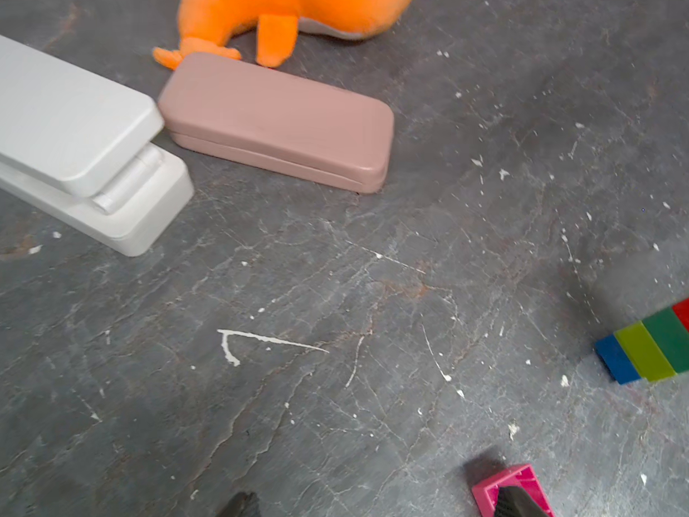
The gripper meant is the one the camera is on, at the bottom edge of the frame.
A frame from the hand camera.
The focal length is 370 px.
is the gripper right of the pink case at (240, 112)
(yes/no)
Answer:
yes
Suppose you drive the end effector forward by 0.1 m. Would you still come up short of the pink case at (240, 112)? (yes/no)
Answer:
yes
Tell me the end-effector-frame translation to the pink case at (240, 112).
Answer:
left: 0.095 m / up: 0.082 m / forward: 0.226 m
